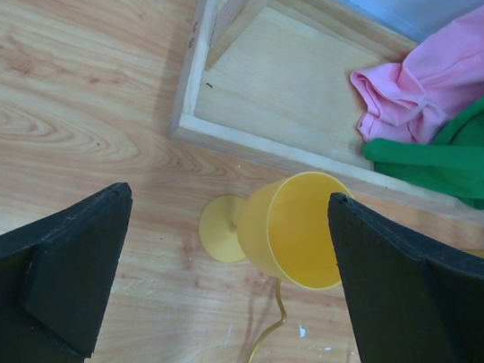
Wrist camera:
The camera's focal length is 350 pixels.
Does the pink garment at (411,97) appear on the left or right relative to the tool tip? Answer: right
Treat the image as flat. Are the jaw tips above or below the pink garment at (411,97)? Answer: below
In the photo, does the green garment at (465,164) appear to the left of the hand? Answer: no
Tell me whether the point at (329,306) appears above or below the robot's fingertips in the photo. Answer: below
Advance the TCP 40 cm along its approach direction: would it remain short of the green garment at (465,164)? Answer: no
